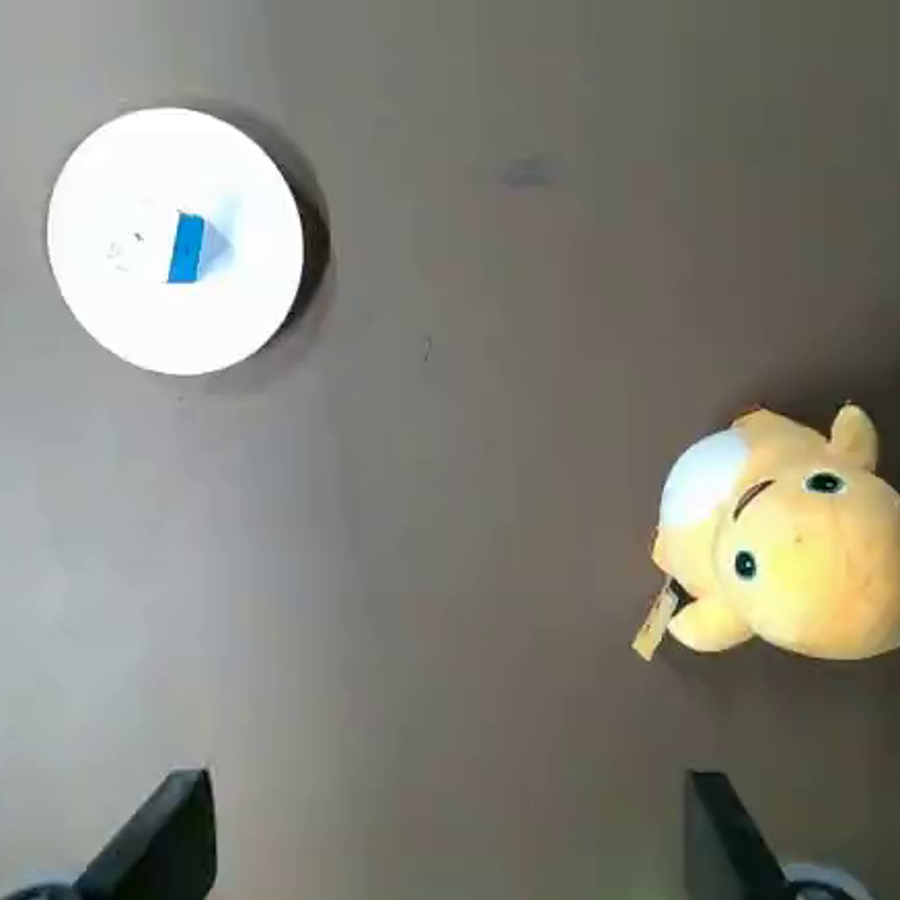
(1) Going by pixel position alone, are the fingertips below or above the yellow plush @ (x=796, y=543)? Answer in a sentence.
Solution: The fingertips appear below the yellow plush @ (x=796, y=543) in the picture.
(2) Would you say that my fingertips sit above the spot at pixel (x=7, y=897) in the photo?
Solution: Yes.
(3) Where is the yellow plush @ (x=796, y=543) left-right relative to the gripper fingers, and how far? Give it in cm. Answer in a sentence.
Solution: The side offset from the fingertips to the yellow plush @ (x=796, y=543) works out to 16.0cm right.
